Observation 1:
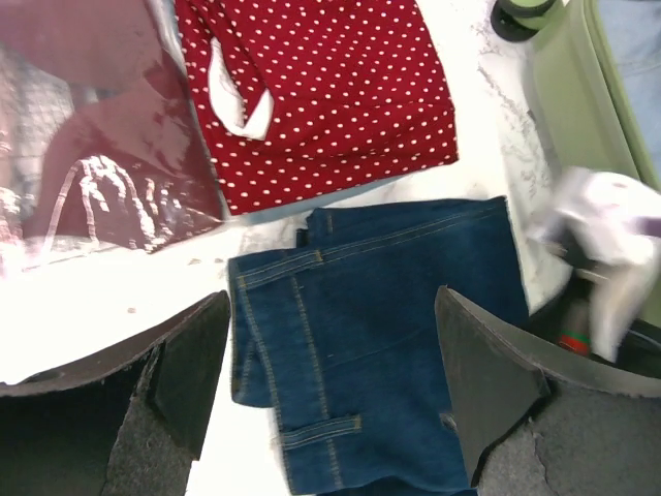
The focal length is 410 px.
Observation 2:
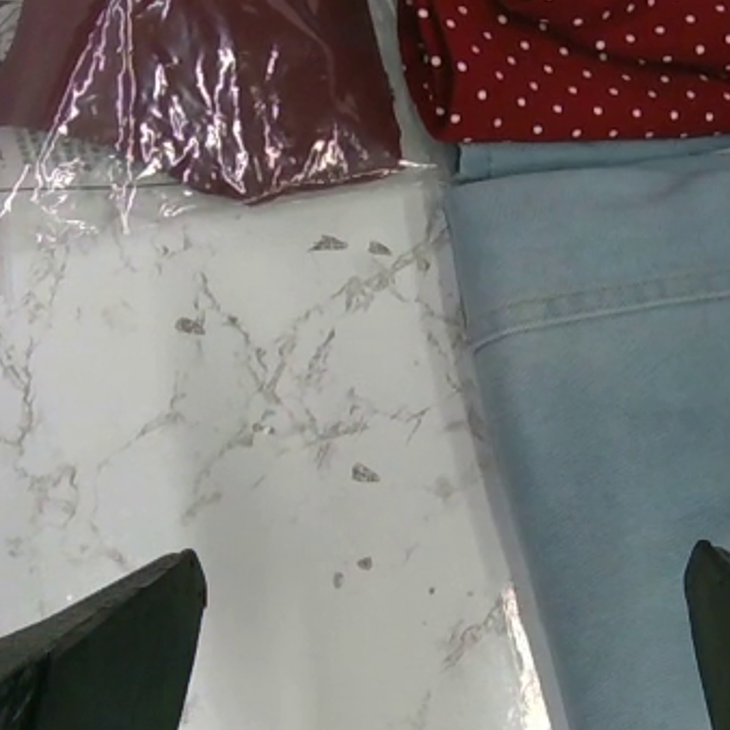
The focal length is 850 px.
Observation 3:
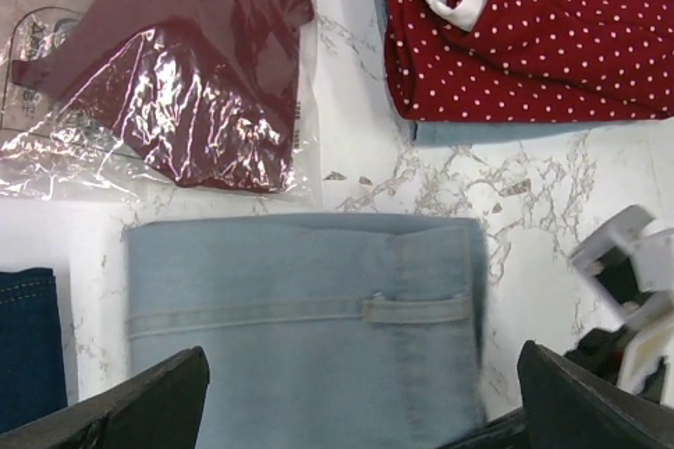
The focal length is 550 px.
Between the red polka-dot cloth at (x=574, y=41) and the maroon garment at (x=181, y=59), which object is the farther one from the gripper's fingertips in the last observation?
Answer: the red polka-dot cloth
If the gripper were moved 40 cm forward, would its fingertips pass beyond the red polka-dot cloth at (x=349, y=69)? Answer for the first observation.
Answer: yes
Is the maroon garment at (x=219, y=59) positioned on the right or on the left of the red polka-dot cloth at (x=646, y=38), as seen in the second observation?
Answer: left
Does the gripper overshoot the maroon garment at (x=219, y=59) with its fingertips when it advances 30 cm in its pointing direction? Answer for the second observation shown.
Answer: yes
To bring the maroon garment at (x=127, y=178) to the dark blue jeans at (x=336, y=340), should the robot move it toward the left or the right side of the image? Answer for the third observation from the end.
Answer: right
